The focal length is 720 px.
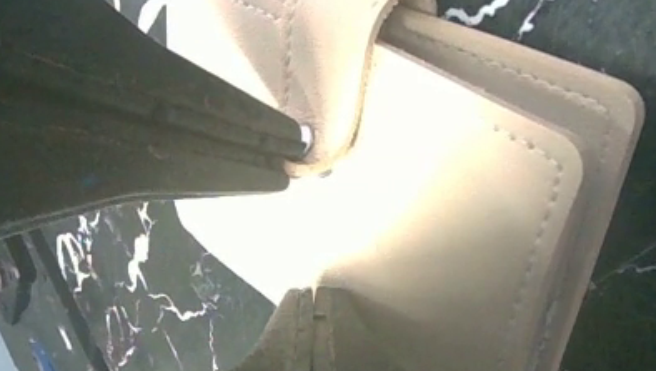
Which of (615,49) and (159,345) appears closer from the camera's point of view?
(615,49)

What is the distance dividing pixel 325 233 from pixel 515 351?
0.148ft

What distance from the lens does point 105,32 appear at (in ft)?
0.293

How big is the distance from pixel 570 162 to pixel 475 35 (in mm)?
30

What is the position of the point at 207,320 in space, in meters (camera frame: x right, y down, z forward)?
(-0.039, 0.044, 0.232)

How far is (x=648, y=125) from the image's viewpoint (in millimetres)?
106

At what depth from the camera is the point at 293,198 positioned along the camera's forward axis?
0.149 m

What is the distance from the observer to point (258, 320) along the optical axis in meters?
0.207

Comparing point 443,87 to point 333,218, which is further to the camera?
point 333,218

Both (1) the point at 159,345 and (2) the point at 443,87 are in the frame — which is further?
(1) the point at 159,345

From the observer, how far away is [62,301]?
36.1 cm

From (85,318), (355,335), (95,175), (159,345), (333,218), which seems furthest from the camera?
(85,318)

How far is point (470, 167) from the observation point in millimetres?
113

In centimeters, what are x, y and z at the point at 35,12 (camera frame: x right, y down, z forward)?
(-3.2, -1.9, 8.0)

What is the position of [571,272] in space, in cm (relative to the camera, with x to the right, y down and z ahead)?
(3.9, 1.4, 11.4)

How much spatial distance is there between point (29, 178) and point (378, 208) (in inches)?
2.60

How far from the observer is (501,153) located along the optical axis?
10.9 cm

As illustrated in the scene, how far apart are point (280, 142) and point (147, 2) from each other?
0.107 meters

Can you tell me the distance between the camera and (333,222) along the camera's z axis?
0.463 ft

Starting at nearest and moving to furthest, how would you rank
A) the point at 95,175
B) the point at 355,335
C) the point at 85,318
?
1. the point at 95,175
2. the point at 355,335
3. the point at 85,318

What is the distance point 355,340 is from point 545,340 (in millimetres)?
34

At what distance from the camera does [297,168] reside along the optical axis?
130mm
